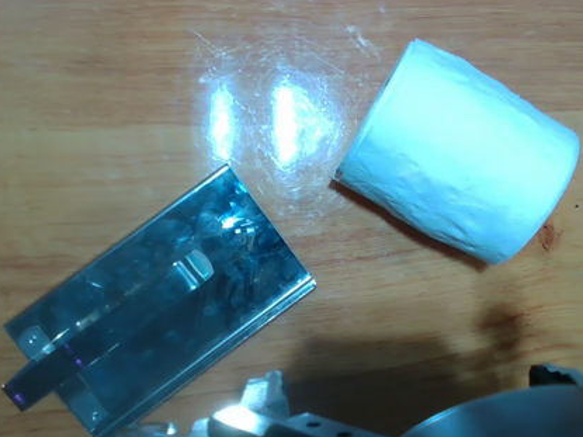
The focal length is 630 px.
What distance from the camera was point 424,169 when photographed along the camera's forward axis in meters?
0.346

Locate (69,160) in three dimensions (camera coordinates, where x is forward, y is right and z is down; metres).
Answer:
(0.427, -0.148, -0.038)

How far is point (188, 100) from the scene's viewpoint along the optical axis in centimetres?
42.6

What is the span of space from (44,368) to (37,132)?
157 mm

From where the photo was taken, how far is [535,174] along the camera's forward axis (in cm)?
33.8

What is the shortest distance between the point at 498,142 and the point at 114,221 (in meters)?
0.248

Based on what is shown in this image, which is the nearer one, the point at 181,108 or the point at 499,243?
the point at 499,243

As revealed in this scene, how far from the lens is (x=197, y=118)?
1.399 feet

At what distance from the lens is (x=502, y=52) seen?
1.397 ft

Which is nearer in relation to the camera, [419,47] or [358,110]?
[419,47]

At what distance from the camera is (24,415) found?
16.82 inches

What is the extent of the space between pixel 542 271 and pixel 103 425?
311 mm

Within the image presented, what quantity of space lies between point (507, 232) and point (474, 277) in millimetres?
83

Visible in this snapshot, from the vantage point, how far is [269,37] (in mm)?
426

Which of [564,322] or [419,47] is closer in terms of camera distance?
[419,47]

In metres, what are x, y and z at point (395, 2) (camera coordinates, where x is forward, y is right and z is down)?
(0.426, 0.069, -0.143)

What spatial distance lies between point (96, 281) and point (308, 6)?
23.1 centimetres

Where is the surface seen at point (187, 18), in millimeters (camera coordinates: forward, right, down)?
(426, -69, -132)

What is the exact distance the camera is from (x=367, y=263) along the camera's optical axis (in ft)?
1.398

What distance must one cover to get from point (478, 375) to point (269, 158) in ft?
0.667

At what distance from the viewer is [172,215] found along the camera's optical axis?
42.3 centimetres
